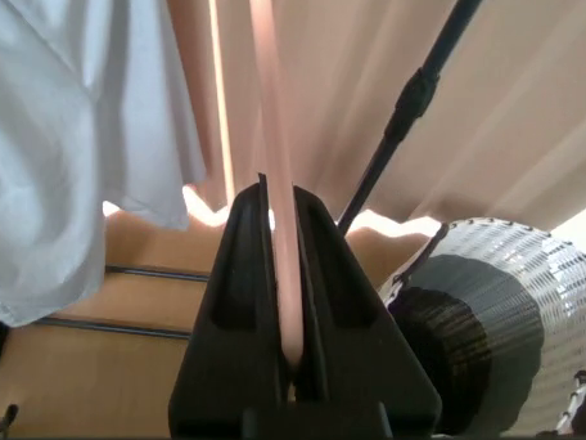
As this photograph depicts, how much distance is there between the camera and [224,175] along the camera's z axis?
1.012 meters

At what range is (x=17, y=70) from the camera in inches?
15.89

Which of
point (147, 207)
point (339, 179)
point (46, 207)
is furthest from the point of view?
point (339, 179)

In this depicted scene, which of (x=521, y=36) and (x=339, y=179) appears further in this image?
(x=339, y=179)

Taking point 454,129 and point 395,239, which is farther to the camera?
point 395,239

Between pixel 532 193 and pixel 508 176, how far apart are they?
0.108 metres

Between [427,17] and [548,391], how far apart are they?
679 millimetres

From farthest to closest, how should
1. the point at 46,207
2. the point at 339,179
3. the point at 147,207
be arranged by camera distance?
the point at 339,179
the point at 147,207
the point at 46,207

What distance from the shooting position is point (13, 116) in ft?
1.419

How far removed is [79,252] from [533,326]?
2.905 ft

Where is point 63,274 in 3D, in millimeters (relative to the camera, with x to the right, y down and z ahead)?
(-390, 93, 669)

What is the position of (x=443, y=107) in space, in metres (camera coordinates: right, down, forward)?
(0.296, -0.223, 0.859)

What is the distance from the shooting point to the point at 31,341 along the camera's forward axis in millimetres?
897

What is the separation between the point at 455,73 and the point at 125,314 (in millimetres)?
869

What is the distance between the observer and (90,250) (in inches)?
27.11

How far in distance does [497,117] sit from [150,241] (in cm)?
83.5

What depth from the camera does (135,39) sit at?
49.2cm

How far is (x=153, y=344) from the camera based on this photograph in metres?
0.952

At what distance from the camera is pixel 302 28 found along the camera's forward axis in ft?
2.172

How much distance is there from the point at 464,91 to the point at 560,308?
1.468ft

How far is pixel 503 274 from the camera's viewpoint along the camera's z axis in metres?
0.933

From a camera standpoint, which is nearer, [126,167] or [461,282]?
[126,167]

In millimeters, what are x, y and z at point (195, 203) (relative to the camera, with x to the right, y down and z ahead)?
(-262, -43, 1103)
